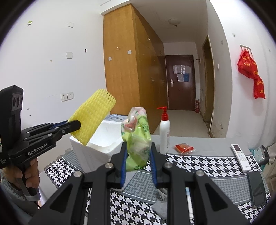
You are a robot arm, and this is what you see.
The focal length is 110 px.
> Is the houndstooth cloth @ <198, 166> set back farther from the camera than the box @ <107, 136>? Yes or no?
no
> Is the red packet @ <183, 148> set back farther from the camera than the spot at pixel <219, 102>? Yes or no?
no
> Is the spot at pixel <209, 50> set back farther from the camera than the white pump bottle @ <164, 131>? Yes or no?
yes
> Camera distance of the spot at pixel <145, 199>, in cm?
Depth: 23.3 centimetres.
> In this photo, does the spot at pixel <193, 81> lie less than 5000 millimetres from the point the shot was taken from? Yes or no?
yes
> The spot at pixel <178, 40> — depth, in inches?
Close to 109.3 inches.
